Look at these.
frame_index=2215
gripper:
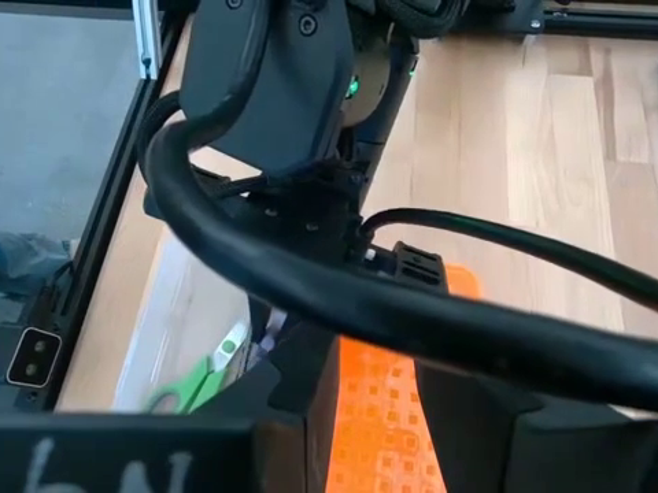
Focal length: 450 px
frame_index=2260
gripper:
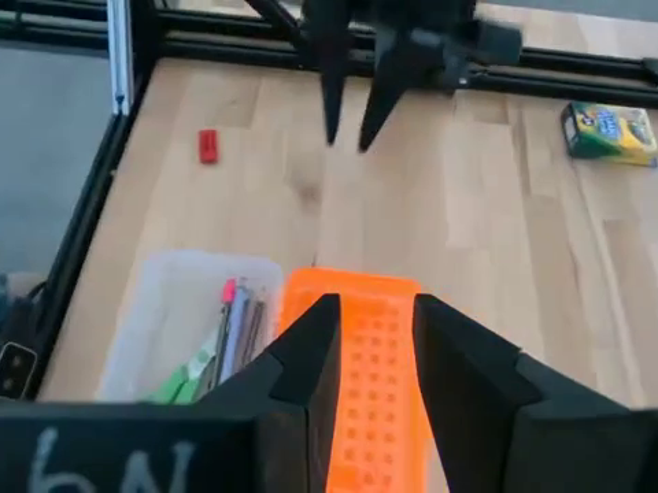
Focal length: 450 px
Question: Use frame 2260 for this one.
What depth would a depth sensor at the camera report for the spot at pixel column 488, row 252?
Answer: Roughly 49.3 centimeters.

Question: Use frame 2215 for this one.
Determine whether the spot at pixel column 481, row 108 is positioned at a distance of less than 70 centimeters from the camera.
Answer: yes

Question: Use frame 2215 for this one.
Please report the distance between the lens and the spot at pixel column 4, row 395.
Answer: It's roughly 108.2 centimeters from the lens.

